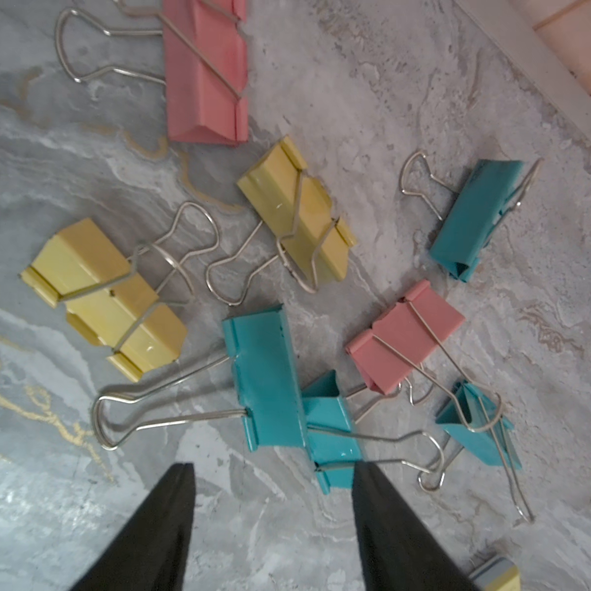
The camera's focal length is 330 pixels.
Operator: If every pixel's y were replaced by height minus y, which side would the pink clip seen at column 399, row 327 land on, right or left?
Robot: Right
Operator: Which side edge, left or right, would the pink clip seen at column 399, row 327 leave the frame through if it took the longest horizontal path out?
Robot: Left
